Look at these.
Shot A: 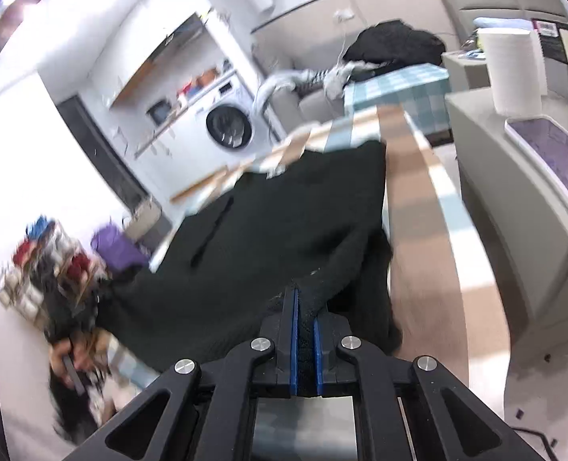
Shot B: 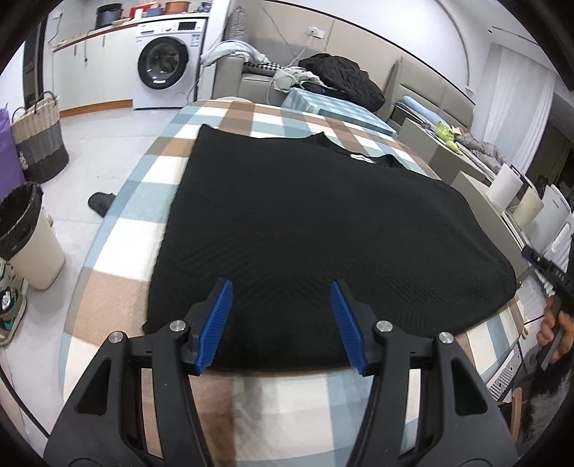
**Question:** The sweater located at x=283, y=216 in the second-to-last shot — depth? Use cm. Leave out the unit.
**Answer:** 36.2

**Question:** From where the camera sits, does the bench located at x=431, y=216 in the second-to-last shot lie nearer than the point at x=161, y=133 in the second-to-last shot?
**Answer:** yes

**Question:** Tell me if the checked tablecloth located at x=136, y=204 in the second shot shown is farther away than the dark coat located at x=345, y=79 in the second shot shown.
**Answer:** no

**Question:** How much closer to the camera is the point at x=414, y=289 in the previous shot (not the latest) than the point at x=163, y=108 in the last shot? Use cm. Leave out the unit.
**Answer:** 165.1

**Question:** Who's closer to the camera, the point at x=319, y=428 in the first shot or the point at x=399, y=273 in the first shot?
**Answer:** point at x=319, y=428 in the first shot

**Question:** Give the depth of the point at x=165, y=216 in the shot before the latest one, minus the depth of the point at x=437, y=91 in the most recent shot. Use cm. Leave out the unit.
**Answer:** -33.4

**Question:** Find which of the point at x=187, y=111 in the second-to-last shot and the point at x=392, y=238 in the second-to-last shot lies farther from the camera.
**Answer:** point at x=187, y=111 in the second-to-last shot

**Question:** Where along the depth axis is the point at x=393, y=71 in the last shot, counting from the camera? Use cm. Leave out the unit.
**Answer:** 237.7

